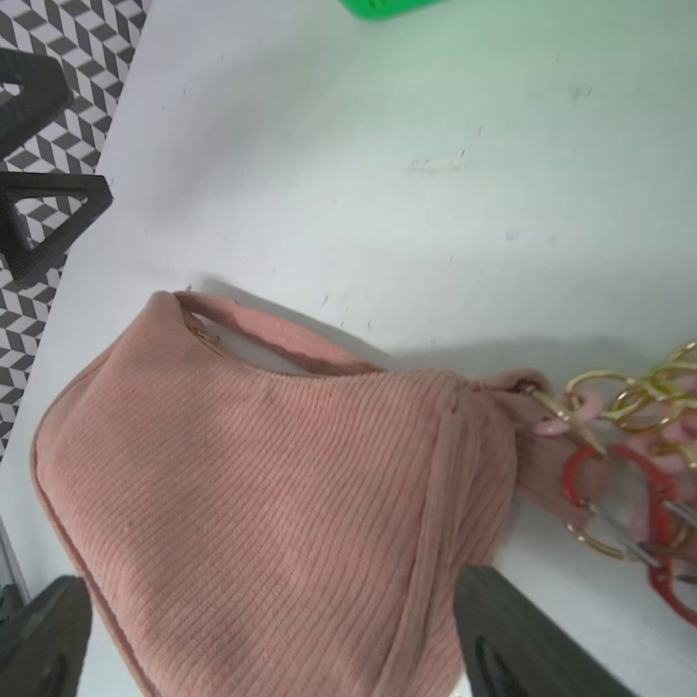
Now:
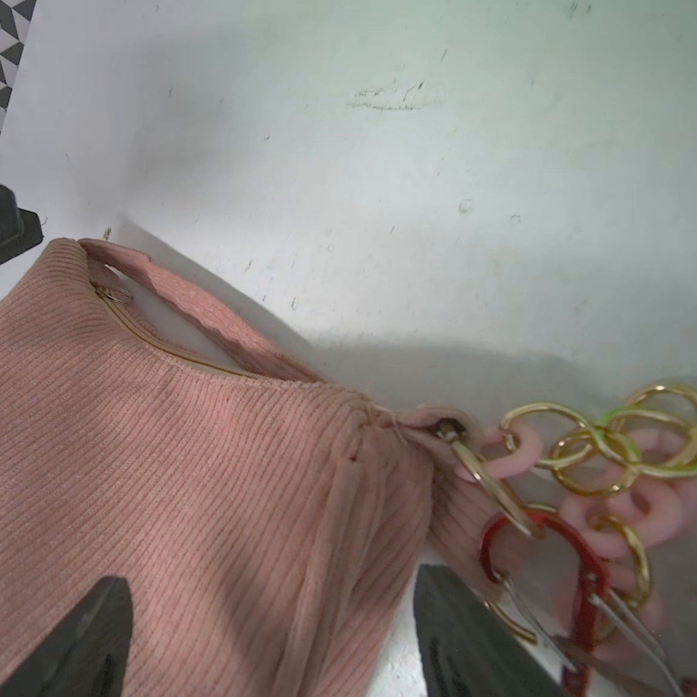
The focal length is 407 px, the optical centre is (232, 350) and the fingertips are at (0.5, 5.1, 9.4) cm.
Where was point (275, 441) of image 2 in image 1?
[382, 413]
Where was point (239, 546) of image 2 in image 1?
[363, 491]
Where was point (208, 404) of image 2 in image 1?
[311, 402]
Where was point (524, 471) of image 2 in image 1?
[591, 420]
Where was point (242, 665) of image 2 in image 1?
[380, 576]
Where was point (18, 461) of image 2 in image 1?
[154, 456]
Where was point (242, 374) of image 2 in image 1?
[339, 375]
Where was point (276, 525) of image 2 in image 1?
[395, 467]
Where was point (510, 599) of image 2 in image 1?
[597, 521]
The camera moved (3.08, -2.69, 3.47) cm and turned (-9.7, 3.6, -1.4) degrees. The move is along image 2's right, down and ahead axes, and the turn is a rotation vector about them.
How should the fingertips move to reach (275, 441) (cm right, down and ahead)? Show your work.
In image 1: (382, 413)
Lens distortion: small
Without the rotation = (382, 413) rotated by (9.7, -3.6, 1.4) degrees = (351, 346)
Shift in y = 346 − 441 = -95 px
Pixels from centre = 346 − 350 = -4 px
Depth = (focal length × move down − pixels from centre × move ahead) / shift = (407 × (-2.69) − (-4) × 3.47) / (-95) = (-1094.83 − (-13.88)) / (-95) = -1080.95 / (-95) = 11.4 cm
Right of the camera = (x − centre x) × depth / focal length = (275 − 232) × 11.4 / 407 = 1.2 cm
Down from the camera = (y − centre y) × depth / focal length = (441 − 350) × 11.4 / 407 = 2.5 cm
From the fingertips = (right, down, depth) − fingertips = (1.2, 2.5, 11.4) − (0.5, 5.1, 9.4) = (0.7, -2.6, 2.0) cm
Between the fingers? no
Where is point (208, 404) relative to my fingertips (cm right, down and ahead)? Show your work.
In image 1: (311, 402)
Lens distortion: small
Without the rotation = (311, 402) rotated by (9.7, -3.6, 1.4) degrees = (284, 334)
Shift in x = 284 − 208 = 76 px
Pixels from centre = 284 − 232 = 52 px
Depth = (focal length × move right − pixels from centre × move ahead) / shift = (407 × 3.08 − 52 × 3.47) / 76 = (1253.56 − 180.44) / 76 = 1073.12 / 76 = 14.1 cm
Right of the camera = (x − centre x) × depth / focal length = (208 − 232) × 14.1 / 407 = -0.8 cm
Down from the camera = (y − centre y) × depth / focal length = (404 − 350) × 14.1 / 407 = 1.9 cm
From the fingertips = (right, down, depth) − fingertips = (-0.8, 1.9, 14.1) − (0.5, 5.1, 9.4) = (-1.3, -3.2, 4.7) cm
Between the fingers? no
